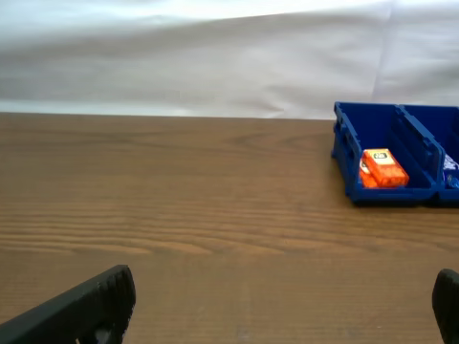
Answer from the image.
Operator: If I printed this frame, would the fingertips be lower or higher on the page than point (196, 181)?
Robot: Lower.
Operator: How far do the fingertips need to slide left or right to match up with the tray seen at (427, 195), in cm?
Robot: Right: 16.3 cm.
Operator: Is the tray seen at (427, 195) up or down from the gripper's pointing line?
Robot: Down.
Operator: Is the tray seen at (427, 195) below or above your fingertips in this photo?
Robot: Above.
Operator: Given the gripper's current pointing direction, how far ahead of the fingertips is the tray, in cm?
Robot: Approx. 25.9 cm.
